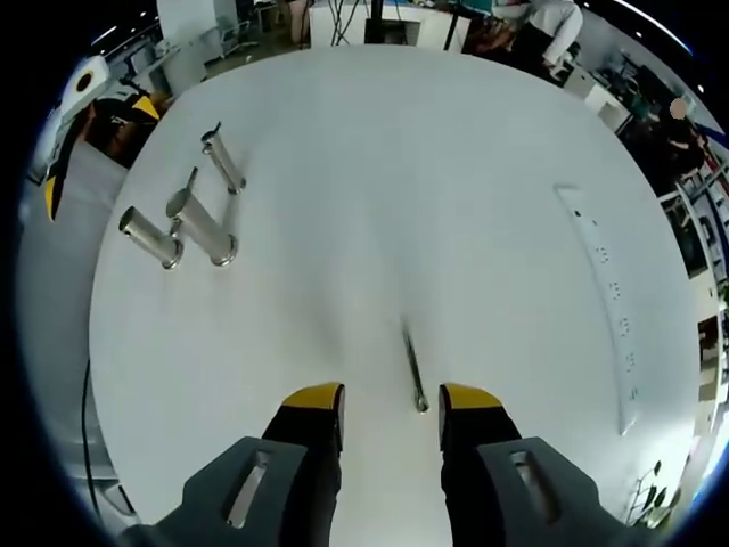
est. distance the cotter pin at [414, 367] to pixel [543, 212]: 19 cm
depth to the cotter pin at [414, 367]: 14 cm
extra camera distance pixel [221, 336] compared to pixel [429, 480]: 2 cm
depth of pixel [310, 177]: 18 cm
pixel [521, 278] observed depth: 16 cm
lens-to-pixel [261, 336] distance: 13 cm
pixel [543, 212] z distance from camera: 19 cm
